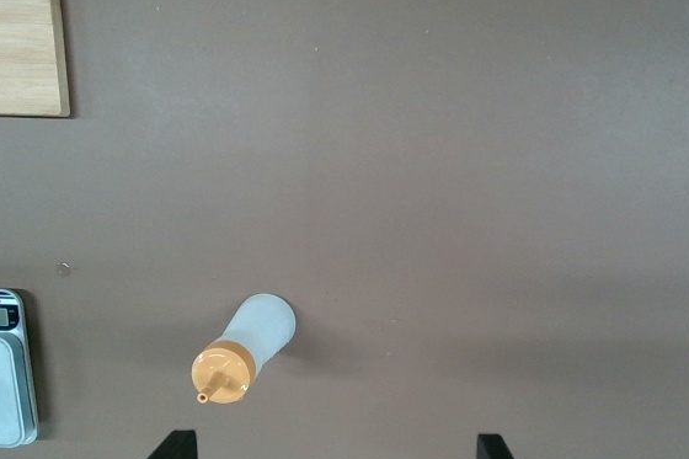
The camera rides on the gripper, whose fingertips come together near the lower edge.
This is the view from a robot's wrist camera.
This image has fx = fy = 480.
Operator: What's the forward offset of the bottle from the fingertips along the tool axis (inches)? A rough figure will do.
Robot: 13 inches in the pointing direction.
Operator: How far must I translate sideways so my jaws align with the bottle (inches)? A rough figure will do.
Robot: About 4 inches to the left, I think.
